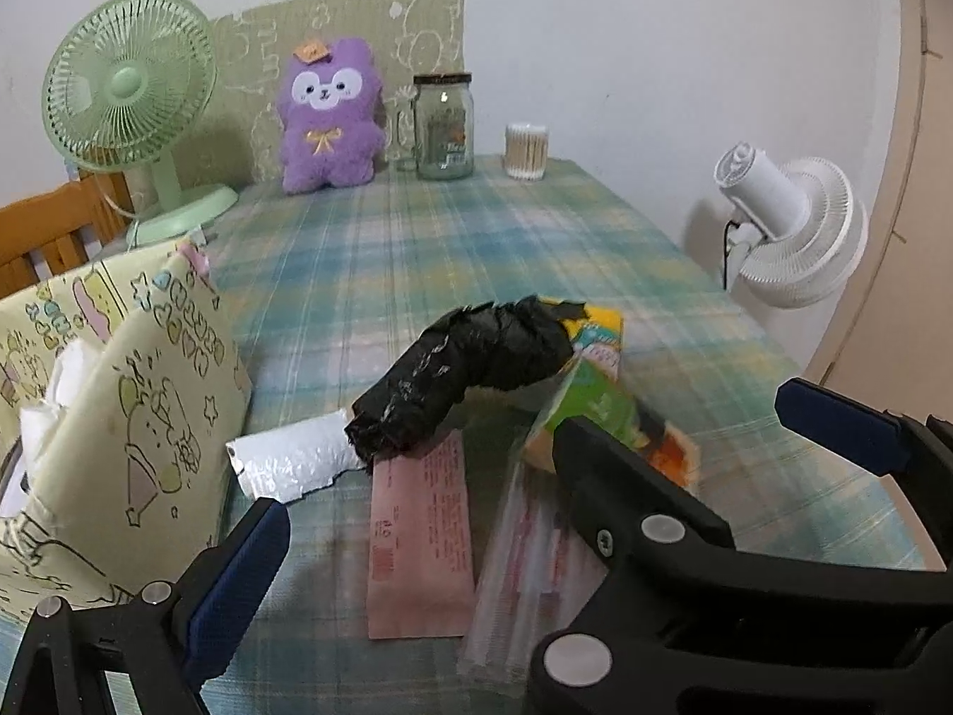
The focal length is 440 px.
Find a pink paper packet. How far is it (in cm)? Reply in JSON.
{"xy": [422, 580], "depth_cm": 15.0}
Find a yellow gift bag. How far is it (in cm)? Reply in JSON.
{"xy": [127, 485], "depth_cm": 9.8}
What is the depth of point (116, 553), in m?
0.09
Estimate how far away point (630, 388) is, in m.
0.23
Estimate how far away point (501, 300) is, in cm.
29.3
